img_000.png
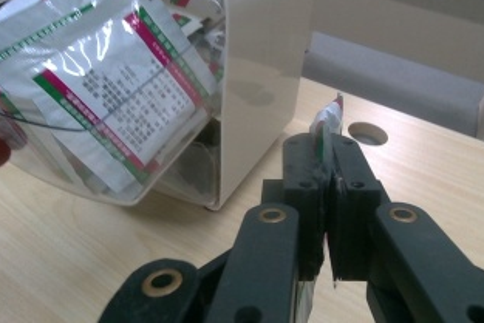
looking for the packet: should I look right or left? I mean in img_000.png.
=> left
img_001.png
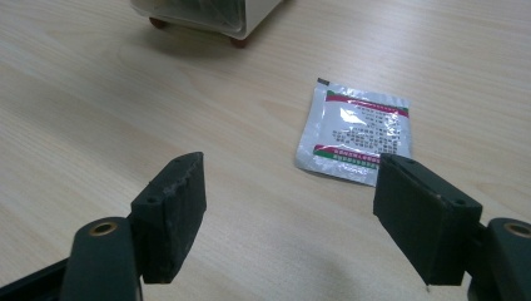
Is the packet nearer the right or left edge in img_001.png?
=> right
